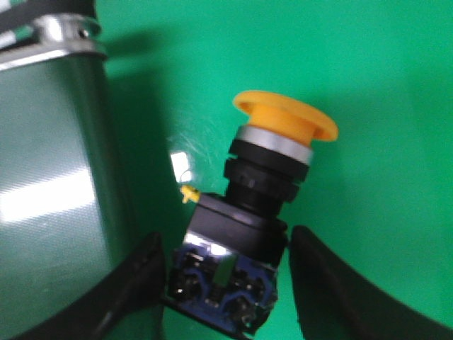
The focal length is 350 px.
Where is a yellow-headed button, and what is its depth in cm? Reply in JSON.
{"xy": [282, 115], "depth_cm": 11.3}
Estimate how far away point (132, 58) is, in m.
0.20
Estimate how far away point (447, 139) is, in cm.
19.3
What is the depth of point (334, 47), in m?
0.20
